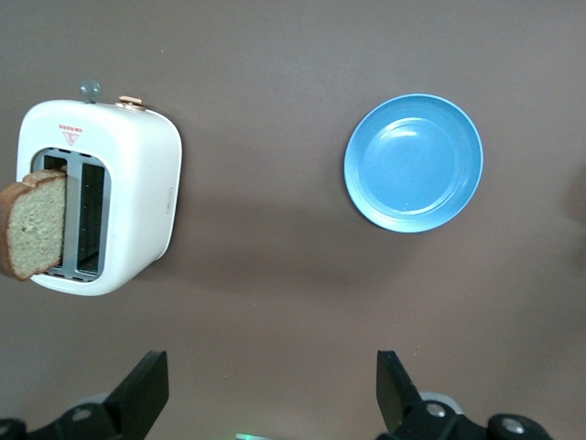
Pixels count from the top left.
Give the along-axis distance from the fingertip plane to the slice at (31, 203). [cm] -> 19.3 cm
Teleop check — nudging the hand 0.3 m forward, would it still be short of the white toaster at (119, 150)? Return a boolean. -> false
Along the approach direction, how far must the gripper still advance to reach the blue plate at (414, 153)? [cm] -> 37.4 cm
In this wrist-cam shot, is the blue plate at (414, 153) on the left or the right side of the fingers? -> right
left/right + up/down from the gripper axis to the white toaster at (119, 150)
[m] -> left: 0.180 m / up: 0.121 m
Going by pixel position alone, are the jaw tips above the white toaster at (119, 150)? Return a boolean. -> false
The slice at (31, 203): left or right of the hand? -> left
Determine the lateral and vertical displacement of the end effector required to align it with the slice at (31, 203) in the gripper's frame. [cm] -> left: 25.4 cm / up: 6.5 cm
